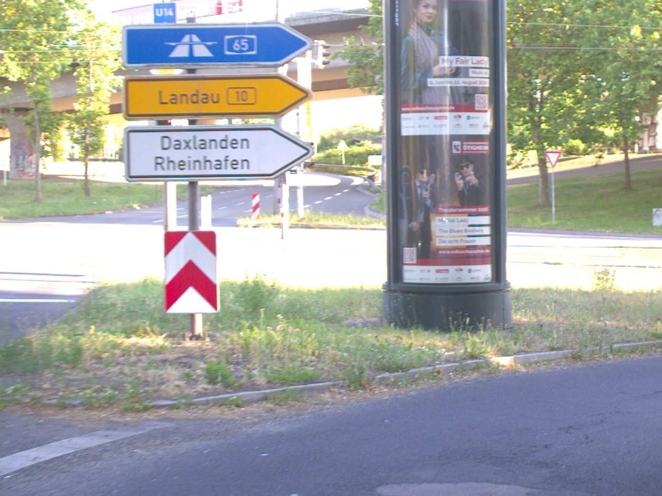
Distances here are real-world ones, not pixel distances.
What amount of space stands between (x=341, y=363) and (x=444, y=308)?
4.48 m

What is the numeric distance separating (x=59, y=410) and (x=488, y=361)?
5444 mm

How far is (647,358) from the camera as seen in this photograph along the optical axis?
17.9 m

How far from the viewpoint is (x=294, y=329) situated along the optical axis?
17149 millimetres

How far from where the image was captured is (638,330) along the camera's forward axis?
761 inches

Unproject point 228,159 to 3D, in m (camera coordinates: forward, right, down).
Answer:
(14.83, -0.93, -0.80)

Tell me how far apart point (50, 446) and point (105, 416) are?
94 centimetres

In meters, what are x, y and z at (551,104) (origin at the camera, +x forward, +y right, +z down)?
(67.55, 9.21, -5.94)

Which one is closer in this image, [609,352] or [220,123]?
[220,123]

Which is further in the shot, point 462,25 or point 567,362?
point 462,25

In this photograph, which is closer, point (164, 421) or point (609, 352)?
point (164, 421)

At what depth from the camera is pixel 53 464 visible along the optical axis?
31.8 ft

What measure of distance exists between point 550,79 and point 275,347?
52.9m

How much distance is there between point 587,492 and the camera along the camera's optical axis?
934 cm

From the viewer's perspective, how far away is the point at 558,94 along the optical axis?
71.5m

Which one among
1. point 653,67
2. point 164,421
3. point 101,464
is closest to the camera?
point 101,464

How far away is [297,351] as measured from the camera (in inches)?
564

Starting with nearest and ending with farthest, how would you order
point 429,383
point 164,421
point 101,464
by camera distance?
1. point 101,464
2. point 164,421
3. point 429,383

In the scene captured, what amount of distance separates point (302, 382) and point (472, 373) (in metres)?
2.32

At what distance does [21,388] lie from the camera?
12276 millimetres

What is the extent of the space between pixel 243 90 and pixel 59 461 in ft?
18.9

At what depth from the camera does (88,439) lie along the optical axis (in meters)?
10.7

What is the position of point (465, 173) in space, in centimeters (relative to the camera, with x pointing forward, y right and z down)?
(1851, 154, -85)
